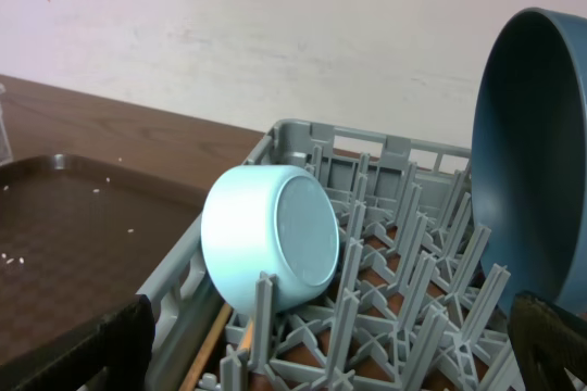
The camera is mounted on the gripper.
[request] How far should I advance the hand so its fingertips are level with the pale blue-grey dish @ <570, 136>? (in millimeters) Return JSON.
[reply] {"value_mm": 176}
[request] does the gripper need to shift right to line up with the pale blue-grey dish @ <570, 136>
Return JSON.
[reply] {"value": true}
